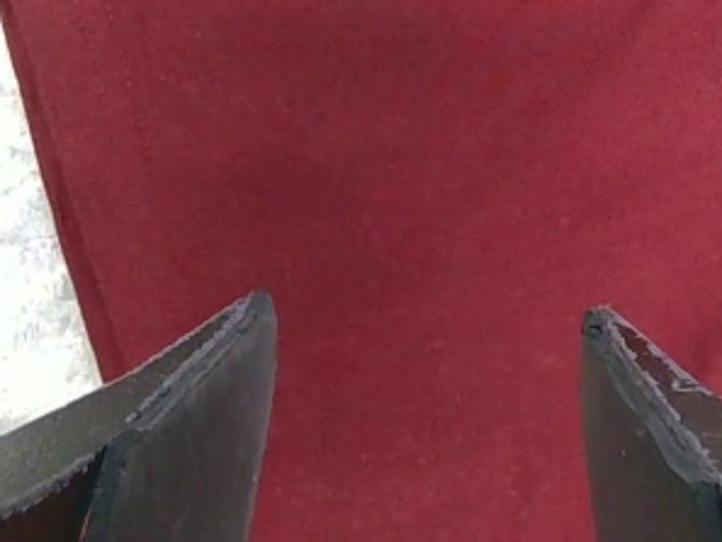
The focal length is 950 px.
does pixel (684, 428) sit further than 3.9cm away from the lens
(Y/N)

Y

From this vantage point, how far off is pixel (616, 52) in centimeters?

About 27.0cm

How far off is pixel (151, 514) from whoever took this picture in centimeters?

About 9.8cm

How far is pixel (521, 375) from me, looking through this camera in centimeters?

About 29.0cm

Please tell me the depth of pixel (533, 40) as seen from the camera. [centimeters]

About 26.2cm

